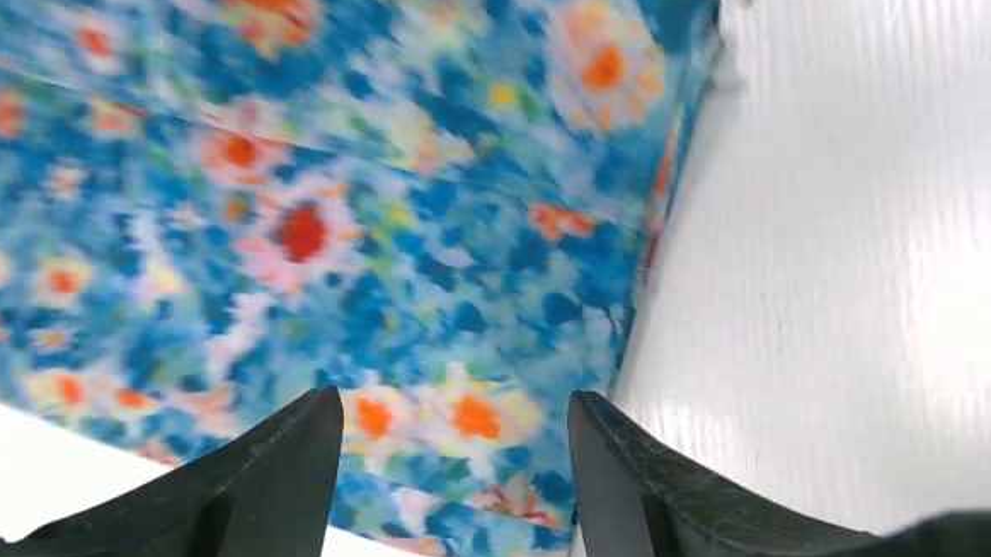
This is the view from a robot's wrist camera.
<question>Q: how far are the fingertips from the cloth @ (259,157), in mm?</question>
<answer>I'd put it at 146 mm.</answer>
